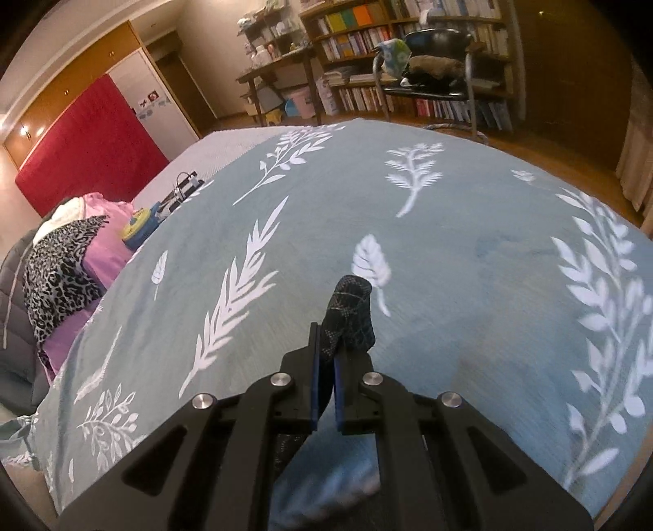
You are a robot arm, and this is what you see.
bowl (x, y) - Can't see any bowl.
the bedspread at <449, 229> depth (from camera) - 260 millimetres.
